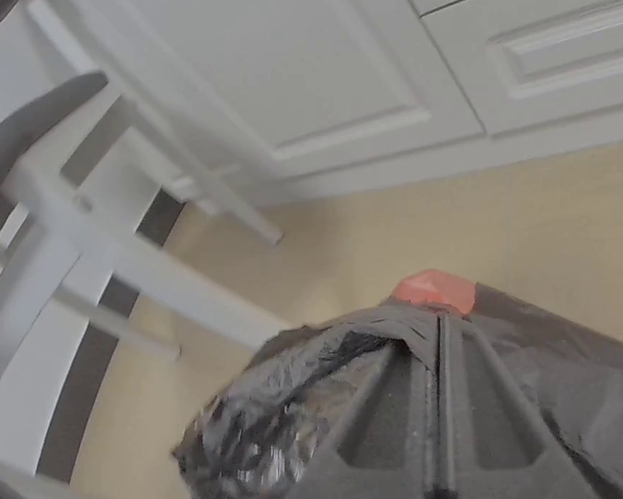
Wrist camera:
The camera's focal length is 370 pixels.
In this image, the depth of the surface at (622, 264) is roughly 30.4 cm.
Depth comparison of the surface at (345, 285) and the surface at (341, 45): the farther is the surface at (345, 285).
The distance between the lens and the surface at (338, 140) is 52.3 cm.
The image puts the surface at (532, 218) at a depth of 40.5 cm.
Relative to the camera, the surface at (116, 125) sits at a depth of 53.5 cm.
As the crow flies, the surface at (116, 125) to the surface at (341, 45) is 37.0 cm.
